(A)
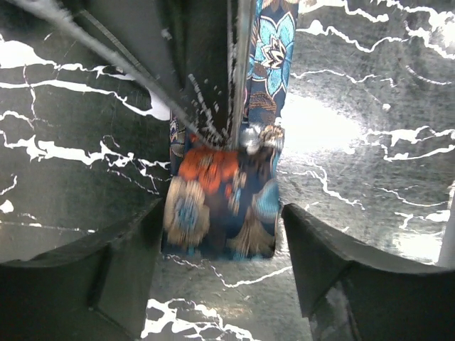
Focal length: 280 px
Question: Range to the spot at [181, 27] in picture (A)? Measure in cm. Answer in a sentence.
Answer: Measured from the camera, the spot at [181, 27] in picture (A) is 8.6 centimeters away.

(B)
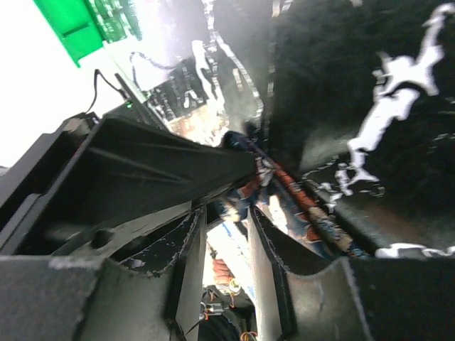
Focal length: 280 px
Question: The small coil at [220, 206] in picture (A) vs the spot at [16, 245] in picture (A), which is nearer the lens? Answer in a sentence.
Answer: Depth-wise, of the small coil at [220, 206] in picture (A) and the spot at [16, 245] in picture (A), the nearer is the small coil at [220, 206] in picture (A).

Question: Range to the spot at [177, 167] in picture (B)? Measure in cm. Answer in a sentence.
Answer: Along the camera's viewing axis, the spot at [177, 167] in picture (B) is 13.7 centimeters out.

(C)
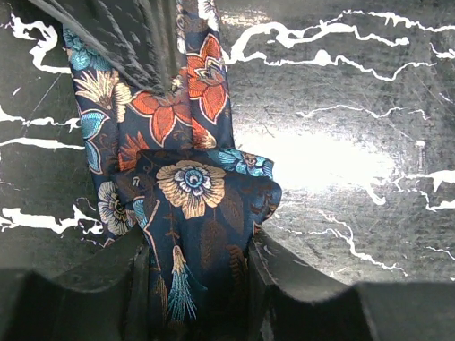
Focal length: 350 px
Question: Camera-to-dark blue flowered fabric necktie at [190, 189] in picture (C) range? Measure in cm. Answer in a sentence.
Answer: Relative to the camera, the dark blue flowered fabric necktie at [190, 189] in picture (C) sits at a depth of 11.1 centimeters.

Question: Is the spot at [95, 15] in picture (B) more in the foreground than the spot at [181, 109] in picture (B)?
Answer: no

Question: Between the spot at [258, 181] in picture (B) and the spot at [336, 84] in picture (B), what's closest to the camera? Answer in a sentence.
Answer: Depth-wise, of the spot at [258, 181] in picture (B) and the spot at [336, 84] in picture (B), the nearer is the spot at [336, 84] in picture (B).

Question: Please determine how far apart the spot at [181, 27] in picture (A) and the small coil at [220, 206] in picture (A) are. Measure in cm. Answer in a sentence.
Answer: Measured in 3D, the distance from the spot at [181, 27] in picture (A) to the small coil at [220, 206] in picture (A) is 6.6 centimeters.

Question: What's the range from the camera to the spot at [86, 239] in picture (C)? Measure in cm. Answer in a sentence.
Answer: The distance from the camera to the spot at [86, 239] in picture (C) is 15.3 centimeters.

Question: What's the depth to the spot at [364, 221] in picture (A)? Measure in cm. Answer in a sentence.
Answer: The camera is separated from the spot at [364, 221] in picture (A) by 16.6 centimeters.

